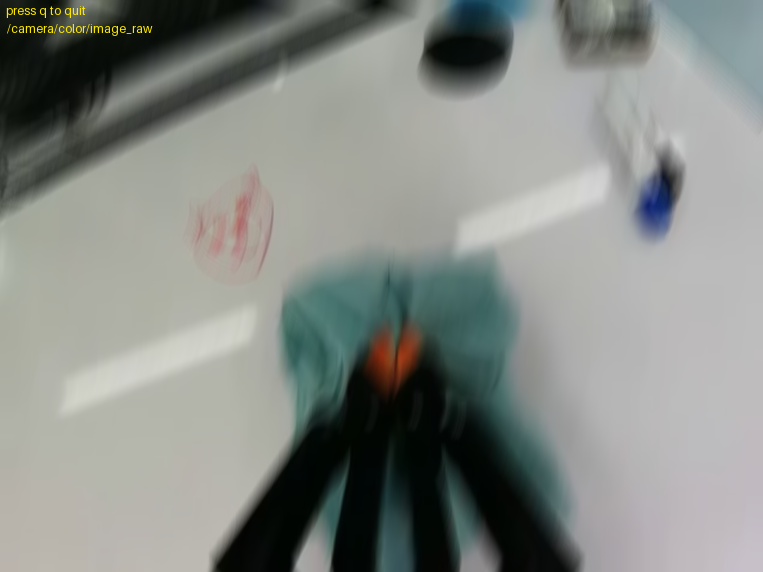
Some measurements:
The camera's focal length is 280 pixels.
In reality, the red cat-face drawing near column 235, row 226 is 0.072 m wide.
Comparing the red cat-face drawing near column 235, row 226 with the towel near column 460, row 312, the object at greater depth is the red cat-face drawing.
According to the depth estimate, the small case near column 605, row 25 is 0.262 m from the camera.
